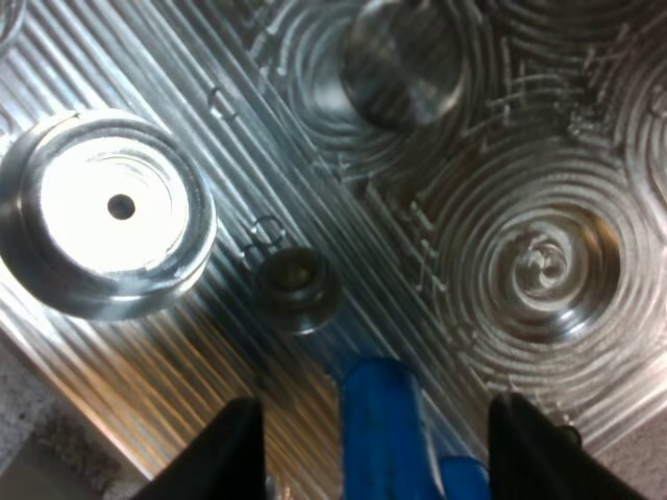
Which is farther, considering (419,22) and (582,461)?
(419,22)

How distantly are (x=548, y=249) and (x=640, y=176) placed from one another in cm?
2.4

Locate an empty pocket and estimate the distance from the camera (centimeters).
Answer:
(541, 271), 13.8 centimeters

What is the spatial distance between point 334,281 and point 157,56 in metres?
0.055

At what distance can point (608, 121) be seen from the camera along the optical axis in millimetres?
132

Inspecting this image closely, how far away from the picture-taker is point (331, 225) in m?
0.129

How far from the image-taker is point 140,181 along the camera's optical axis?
0.124 meters

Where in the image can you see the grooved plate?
(157, 366)

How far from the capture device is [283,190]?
0.126 meters

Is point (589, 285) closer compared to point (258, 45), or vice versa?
point (258, 45)

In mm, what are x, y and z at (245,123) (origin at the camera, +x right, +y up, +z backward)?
(-18, 26, -122)

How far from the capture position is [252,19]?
0.387 ft

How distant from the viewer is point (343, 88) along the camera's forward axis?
0.122m

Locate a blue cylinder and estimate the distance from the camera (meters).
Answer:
(380, 406), 0.122 meters

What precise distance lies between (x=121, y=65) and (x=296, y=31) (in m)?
0.033

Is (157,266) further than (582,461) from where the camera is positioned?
Yes

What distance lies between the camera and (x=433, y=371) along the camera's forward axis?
5.49 inches

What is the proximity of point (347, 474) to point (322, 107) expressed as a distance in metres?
0.068

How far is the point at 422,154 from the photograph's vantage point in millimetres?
128

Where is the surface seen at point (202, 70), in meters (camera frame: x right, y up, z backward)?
(-0.026, 0.035, -0.119)
